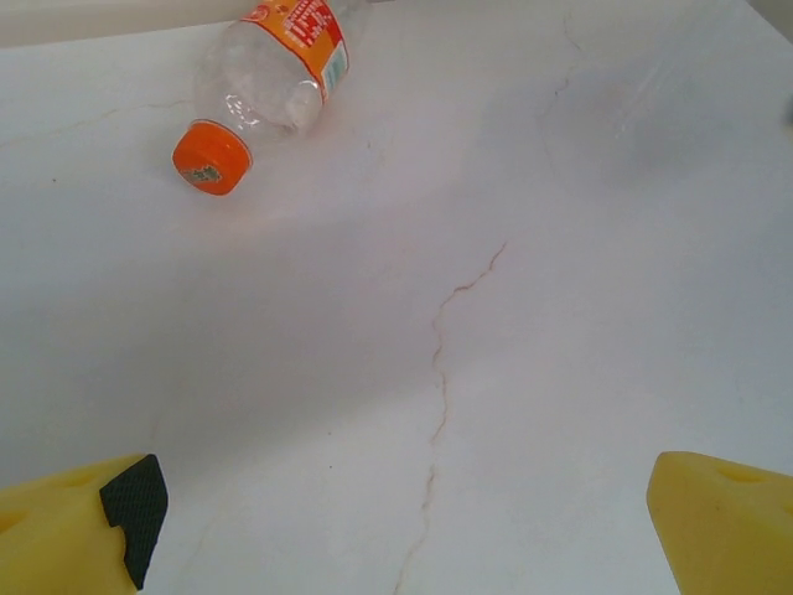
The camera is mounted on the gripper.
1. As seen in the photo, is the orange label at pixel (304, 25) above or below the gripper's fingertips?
Above
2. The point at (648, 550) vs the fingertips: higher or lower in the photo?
Lower
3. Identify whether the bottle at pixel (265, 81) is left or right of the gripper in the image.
Left
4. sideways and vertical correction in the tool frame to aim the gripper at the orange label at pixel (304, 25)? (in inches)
Left by 1.9 in / up by 3.5 in
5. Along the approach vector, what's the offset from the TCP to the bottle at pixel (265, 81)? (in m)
Roughly 0.184 m
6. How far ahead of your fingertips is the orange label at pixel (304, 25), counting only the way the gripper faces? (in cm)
Roughly 20.6 cm
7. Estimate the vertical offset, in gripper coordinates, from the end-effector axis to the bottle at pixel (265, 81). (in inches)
Up by 2.5 in
